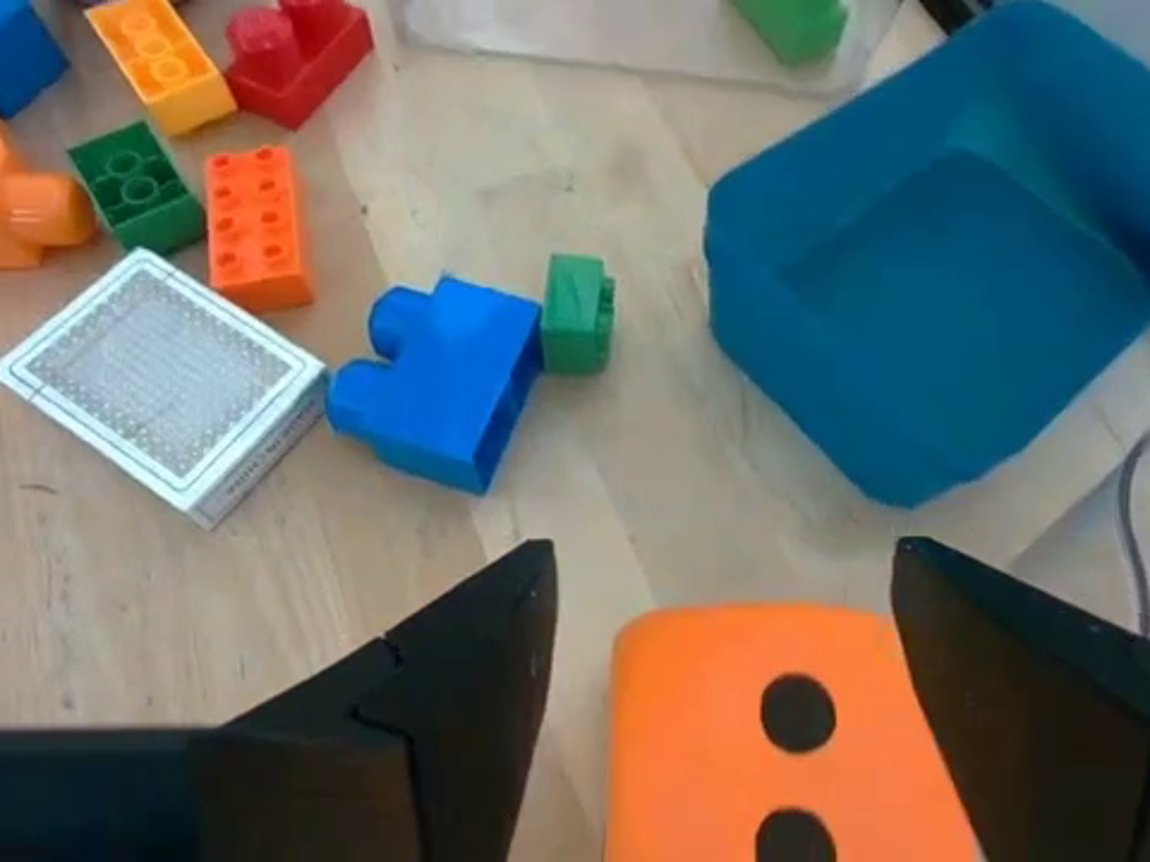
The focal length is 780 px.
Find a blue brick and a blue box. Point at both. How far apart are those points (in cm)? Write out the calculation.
Blue brick: pixel (446, 391), depth ≈ 25.2 cm
Blue box: pixel (993, 264), depth ≈ 33.1 cm
Difference in the image plane ≈ 22.1 cm
Depth difference = 33.1 − 25.2 = 7.9 cm
Straight-line distance = √(difference in the image plane² + depth difference²) = √(22.1² + 7.9²) = 23.5 cm
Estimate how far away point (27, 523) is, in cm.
25.6
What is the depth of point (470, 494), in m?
0.271
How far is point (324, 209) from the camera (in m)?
0.320
